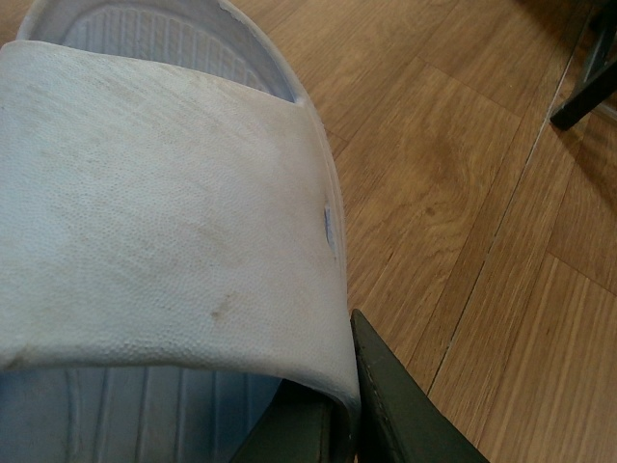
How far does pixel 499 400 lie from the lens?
22.3cm

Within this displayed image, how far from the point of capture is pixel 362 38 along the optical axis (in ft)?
1.137

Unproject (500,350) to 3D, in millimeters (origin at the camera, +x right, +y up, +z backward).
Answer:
(119, -71, -237)

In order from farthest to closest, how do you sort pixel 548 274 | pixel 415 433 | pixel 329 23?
pixel 329 23, pixel 548 274, pixel 415 433

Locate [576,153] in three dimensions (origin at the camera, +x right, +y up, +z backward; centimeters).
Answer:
(23.9, 7.3, -33.9)

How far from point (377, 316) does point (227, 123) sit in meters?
0.177

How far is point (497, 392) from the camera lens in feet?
0.739

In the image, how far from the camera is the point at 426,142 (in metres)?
0.304

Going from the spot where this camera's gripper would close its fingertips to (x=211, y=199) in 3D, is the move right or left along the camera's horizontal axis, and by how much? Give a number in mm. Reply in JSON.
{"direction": "left", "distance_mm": 25}

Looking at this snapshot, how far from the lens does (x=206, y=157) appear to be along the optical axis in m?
0.070

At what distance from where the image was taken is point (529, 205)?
0.299m

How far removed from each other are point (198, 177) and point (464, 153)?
0.286 metres

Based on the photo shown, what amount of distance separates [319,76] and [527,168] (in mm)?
189

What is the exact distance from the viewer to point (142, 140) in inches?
2.67

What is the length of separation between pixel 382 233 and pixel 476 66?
226 mm

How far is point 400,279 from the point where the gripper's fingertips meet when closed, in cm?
15.1

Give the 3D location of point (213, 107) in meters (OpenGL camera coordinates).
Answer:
(-0.019, 0.026, -0.078)

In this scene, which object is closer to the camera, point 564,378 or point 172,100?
point 172,100

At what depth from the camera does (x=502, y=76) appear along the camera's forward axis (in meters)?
0.367

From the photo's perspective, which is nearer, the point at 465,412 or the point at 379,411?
the point at 379,411

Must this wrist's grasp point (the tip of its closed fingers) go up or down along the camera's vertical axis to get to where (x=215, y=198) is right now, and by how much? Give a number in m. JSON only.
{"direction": "up", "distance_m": 0.029}

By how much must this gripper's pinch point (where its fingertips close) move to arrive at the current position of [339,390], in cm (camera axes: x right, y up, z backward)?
(-0.2, -0.5, 3.2)

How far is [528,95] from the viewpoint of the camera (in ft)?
1.185

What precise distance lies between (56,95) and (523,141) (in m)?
0.354

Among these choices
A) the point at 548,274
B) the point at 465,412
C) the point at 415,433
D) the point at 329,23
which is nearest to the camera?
the point at 415,433

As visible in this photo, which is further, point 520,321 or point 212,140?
point 520,321

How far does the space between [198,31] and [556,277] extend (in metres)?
0.279
